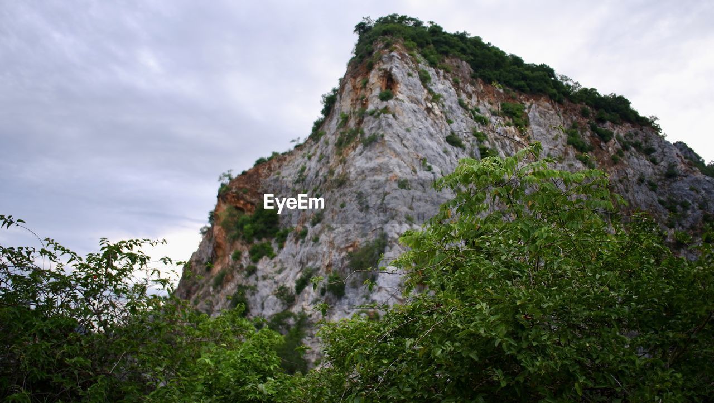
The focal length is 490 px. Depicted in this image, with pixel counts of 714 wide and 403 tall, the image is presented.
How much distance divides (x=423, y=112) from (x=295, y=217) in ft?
33.8

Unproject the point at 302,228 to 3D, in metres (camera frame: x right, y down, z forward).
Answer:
(-3.27, 1.58, 29.12)

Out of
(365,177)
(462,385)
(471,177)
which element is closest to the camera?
(462,385)

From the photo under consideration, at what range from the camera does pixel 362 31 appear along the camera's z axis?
132 ft

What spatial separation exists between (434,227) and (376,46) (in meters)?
30.3

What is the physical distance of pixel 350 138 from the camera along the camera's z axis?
94.6ft

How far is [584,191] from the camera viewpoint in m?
5.54

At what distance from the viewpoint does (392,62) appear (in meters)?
31.5

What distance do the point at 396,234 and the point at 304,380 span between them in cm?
1683

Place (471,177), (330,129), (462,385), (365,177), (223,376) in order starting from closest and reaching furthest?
(462,385) < (471,177) < (223,376) < (365,177) < (330,129)

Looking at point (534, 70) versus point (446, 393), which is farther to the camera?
point (534, 70)

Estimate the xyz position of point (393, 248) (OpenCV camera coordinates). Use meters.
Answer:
(1.69, 2.18, 22.67)

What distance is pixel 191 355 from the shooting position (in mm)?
7844

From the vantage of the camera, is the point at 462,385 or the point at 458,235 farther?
the point at 458,235

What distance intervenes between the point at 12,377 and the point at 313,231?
2191 centimetres

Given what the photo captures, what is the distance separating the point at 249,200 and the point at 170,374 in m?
28.0

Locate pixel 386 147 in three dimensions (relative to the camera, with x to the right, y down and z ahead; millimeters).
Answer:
(1597, -2936, 26703)

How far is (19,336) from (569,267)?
20.6ft

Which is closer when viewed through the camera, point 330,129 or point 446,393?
point 446,393

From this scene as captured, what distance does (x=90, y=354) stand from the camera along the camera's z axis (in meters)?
6.27

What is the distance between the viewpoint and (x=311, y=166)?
108 ft

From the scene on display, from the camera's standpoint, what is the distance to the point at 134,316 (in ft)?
22.4

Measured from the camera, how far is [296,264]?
27453mm
